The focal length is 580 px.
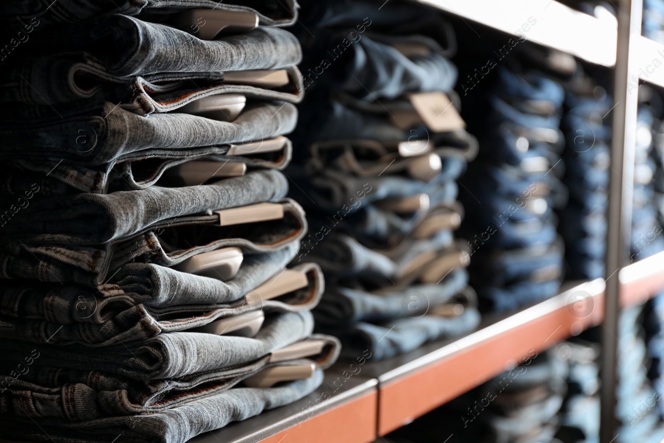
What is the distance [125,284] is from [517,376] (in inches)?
32.0

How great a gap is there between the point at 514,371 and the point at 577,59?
61 centimetres

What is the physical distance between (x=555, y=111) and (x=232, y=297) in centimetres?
78

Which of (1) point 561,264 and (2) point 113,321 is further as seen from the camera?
(1) point 561,264

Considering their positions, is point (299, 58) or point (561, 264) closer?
point (299, 58)

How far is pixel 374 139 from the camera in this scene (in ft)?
2.34

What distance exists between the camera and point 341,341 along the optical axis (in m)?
0.70

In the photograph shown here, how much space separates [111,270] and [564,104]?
966 mm

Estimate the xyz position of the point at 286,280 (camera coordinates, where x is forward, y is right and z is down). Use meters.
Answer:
(0.56, -0.04, 0.06)

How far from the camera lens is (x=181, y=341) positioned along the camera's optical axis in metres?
0.42

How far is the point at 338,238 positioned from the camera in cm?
67

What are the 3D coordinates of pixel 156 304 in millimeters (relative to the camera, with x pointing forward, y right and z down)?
(418, -127, 60)

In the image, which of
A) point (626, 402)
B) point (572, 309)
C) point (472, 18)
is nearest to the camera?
point (472, 18)

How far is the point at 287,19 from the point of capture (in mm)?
515

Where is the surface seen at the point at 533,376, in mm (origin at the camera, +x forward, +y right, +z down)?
(1049, 365, 280)

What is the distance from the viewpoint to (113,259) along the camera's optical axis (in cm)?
42

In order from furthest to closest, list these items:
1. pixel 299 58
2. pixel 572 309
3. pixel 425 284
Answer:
pixel 572 309 → pixel 425 284 → pixel 299 58

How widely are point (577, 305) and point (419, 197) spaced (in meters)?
0.46

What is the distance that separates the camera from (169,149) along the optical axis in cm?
44

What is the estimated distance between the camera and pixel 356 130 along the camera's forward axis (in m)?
0.69

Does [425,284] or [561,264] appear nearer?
[425,284]

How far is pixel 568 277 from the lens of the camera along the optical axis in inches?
45.8

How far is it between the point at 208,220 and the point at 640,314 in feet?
4.68
